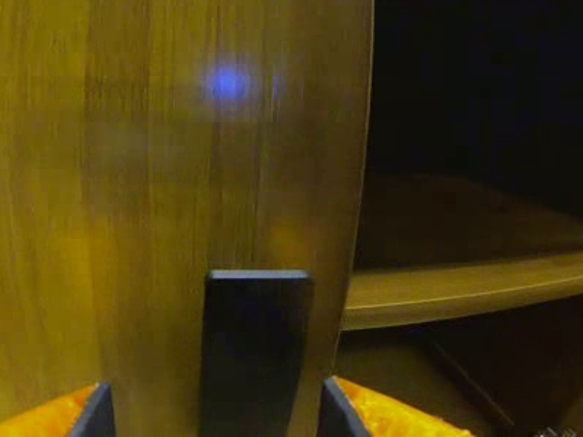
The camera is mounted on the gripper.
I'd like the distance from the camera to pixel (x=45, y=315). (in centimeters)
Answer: 14.9 cm
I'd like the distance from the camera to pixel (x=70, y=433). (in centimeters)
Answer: 10.3 cm
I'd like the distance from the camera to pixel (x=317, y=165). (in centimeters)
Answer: 14.8 cm
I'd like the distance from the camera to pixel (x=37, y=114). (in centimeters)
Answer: 12.2 cm
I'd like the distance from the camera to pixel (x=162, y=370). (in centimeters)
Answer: 17.0 cm
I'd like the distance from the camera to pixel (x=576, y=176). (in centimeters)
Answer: 33.3 cm
